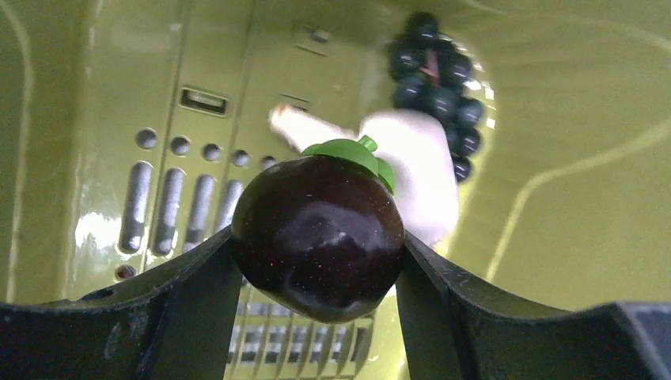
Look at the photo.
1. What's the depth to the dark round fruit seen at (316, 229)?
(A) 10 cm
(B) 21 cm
A
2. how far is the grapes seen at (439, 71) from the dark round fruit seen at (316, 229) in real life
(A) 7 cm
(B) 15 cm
B
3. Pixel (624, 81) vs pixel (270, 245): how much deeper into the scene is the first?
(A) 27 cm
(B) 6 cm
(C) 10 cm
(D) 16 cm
B
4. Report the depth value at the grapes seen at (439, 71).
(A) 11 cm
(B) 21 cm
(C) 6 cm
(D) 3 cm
B
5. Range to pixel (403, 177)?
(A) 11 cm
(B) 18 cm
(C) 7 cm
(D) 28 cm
B
